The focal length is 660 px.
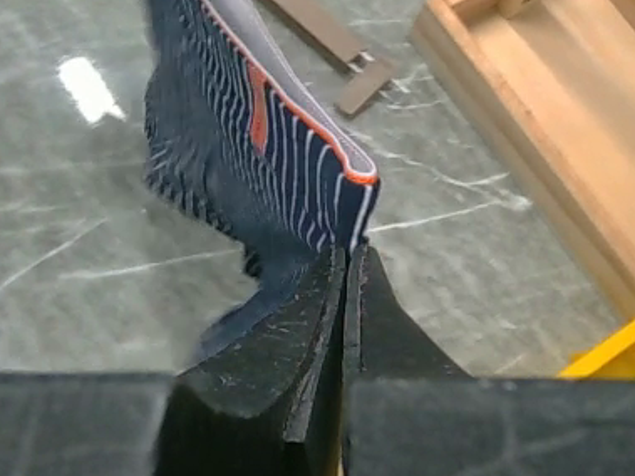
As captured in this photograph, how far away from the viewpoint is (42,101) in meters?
0.485

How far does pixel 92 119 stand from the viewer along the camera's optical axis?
0.488 m

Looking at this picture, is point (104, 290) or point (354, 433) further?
point (104, 290)

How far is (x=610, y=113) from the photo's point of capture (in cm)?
57.9

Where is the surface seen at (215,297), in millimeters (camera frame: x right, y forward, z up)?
(-70, 469, -40)

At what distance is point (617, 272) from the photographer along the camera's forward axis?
497 mm

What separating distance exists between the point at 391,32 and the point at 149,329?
316 mm

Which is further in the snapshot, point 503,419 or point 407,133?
point 407,133

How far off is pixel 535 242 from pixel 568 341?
0.082 metres

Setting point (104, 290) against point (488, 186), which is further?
point (488, 186)

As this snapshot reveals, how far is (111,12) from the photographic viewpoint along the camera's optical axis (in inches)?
20.31

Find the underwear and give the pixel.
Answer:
(228,116)

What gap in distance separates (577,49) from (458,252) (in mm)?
244

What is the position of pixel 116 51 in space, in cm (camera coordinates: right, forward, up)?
(-15.4, 50.7, 14.4)

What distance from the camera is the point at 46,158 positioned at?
0.474 m

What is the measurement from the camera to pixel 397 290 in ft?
1.625

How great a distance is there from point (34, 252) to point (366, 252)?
371 millimetres

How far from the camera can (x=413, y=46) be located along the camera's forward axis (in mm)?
562
